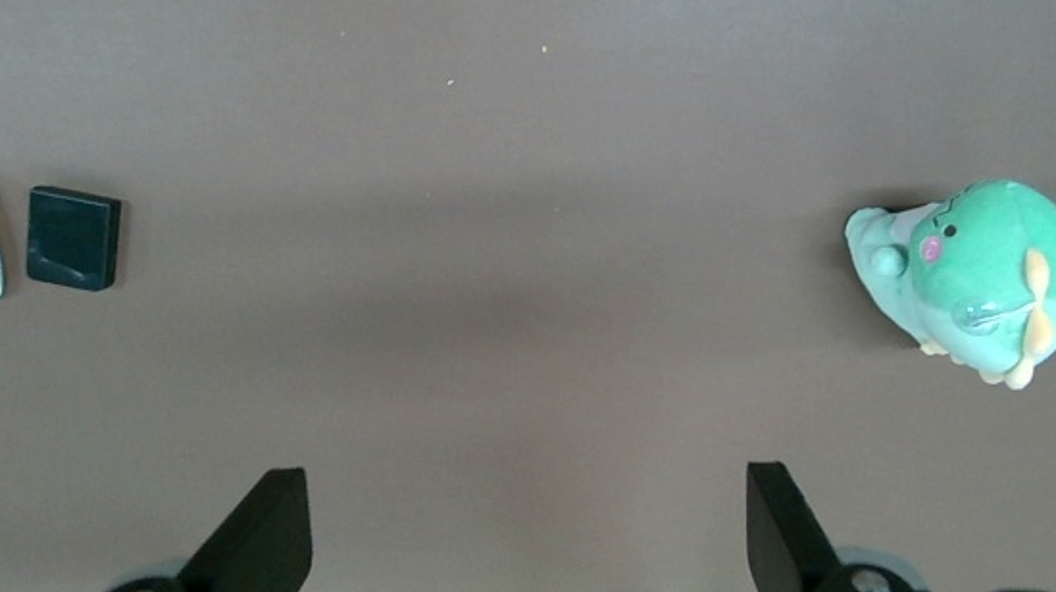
* **estimated width of the phone:** 3.1 inches
* **the green plush dinosaur-the phone closer to camera:** The green plush dinosaur
